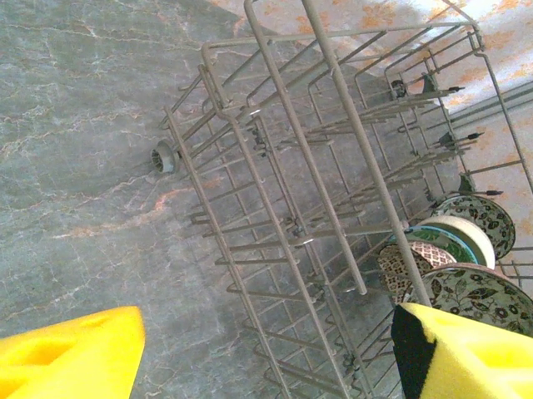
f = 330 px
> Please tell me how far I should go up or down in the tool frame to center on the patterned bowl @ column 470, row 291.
It's 149 millimetres down.
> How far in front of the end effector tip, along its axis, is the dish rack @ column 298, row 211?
317 millimetres more.
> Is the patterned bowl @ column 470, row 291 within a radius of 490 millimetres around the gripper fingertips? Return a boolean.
True
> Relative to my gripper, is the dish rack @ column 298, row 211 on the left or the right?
Right for the dish rack @ column 298, row 211.
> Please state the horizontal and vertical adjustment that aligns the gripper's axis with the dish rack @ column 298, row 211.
Move 42 millimetres right and 131 millimetres down.
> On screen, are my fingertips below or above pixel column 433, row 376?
The fingertips appear above pixel column 433, row 376 in the shot.
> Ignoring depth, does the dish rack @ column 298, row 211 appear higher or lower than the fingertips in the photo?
In the photo, the dish rack @ column 298, row 211 appears higher than the fingertips.
